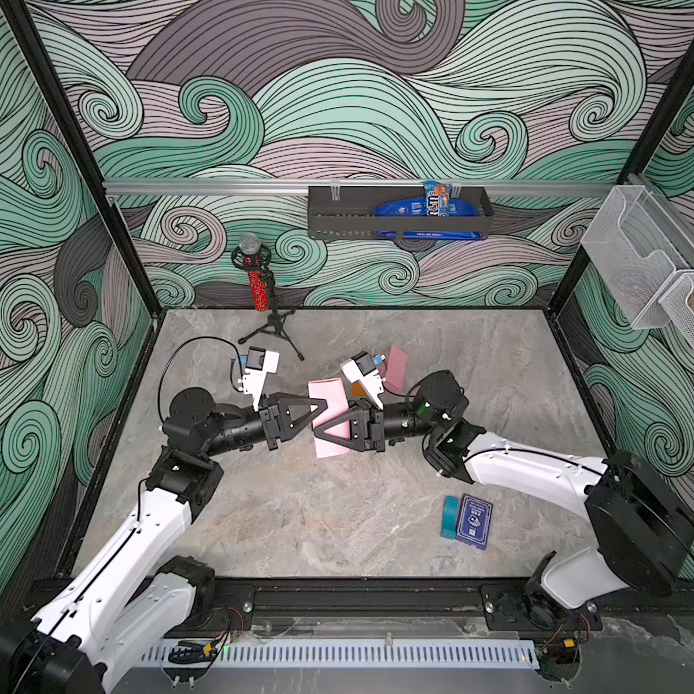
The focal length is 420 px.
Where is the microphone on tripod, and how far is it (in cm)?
(250, 254), 101.6 cm
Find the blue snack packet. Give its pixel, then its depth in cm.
(437, 202), 91.7 cm
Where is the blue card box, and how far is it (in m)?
(476, 514), 0.839 m
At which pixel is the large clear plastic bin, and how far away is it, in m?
(635, 251), 0.801 m
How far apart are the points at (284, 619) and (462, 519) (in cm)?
37.9
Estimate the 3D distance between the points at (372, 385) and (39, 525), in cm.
69.3
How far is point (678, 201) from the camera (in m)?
0.831
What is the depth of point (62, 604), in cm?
42.1
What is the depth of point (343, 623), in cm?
73.3
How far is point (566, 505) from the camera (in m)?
0.502
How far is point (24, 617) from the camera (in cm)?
74.2
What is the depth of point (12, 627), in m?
0.398
